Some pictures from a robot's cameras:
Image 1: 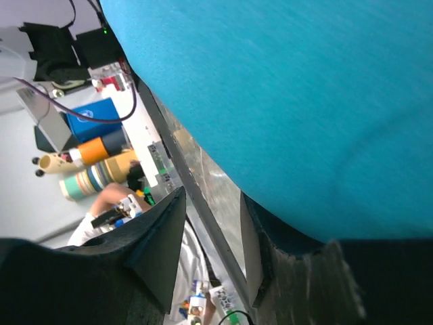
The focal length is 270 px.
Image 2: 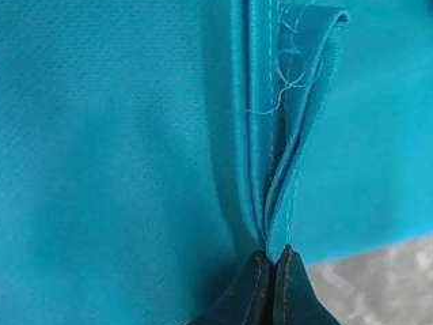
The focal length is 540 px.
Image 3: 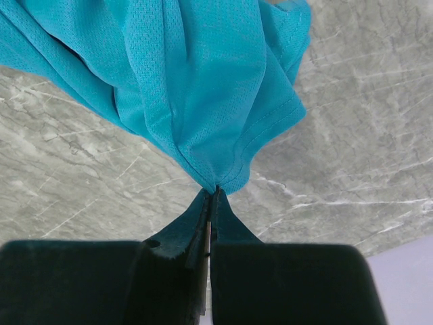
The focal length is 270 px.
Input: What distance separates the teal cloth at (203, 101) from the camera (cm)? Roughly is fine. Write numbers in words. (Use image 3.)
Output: Fourteen centimetres
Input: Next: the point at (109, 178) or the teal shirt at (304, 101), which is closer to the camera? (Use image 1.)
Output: The teal shirt at (304, 101)
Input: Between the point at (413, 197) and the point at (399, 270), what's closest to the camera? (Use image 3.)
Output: The point at (413, 197)
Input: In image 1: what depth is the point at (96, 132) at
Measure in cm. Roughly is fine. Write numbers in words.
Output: Two hundred seventy-eight centimetres
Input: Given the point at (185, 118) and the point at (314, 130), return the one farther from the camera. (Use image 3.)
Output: The point at (314, 130)
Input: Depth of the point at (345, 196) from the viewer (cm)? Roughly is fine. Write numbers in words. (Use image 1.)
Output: Seven centimetres
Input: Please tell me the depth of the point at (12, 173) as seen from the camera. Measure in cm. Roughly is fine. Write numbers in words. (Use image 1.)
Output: Two hundred fifty-six centimetres
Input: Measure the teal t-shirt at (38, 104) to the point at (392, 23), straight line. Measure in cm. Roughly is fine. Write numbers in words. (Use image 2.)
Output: Twelve centimetres
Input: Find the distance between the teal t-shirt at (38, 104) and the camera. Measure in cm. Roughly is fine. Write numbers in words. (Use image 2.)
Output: Fifteen centimetres
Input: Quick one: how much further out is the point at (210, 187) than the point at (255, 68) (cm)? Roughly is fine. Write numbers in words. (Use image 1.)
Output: Eighteen centimetres
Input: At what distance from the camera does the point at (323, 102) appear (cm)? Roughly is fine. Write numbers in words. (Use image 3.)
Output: Twenty-one centimetres
